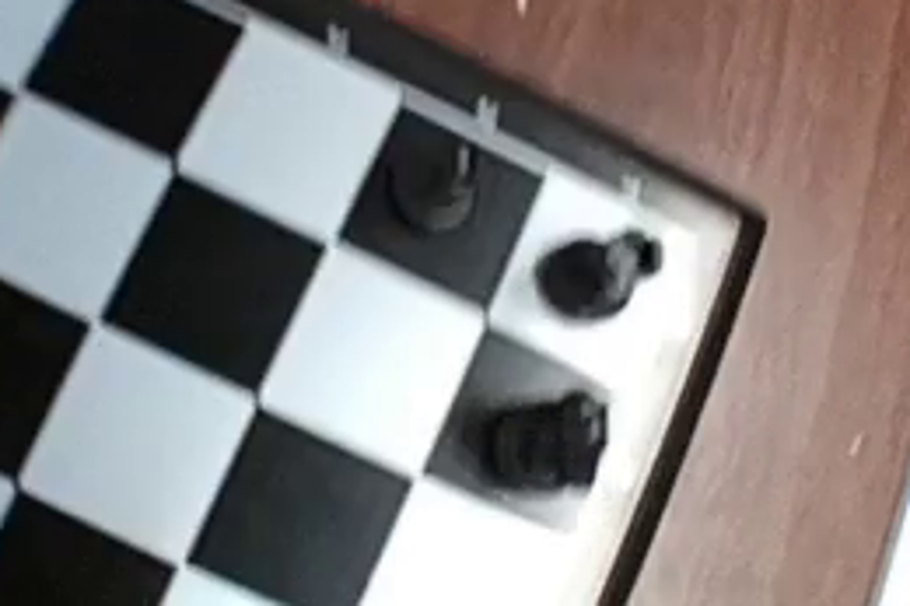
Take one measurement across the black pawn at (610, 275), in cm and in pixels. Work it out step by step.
Real size: about 2.3 cm
Edges: (542, 287), (660, 267)
Apparent size = sqrt((660 - 542)^2 + (287 - 267)^2) = 120 px
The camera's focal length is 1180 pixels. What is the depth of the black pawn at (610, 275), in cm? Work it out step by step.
Depth = focal length * real size / apparent size = 1180 * 2.3 / 120 = 22.6 cm
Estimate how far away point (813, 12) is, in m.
0.26
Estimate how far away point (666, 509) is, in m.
0.23
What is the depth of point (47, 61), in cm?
20.6
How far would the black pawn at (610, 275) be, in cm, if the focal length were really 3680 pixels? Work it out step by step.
Depth = focal length * real size / apparent size = 3680 * 2.3 / 120 = 70.5 cm
